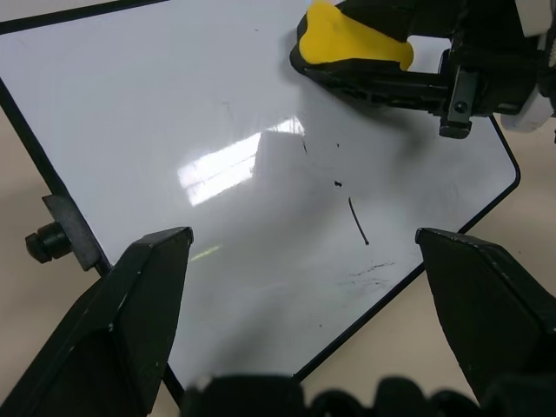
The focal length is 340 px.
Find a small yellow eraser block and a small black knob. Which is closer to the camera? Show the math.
Small yellow eraser block: at (334, 38), depth ≈ 17.9 cm
Small black knob: at (49, 243), depth ≈ 10.7 cm
Comparison: 10.7 < 17.9
Closer: small black knob
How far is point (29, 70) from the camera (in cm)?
12.0
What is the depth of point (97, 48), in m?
0.132
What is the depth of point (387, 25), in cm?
18.0
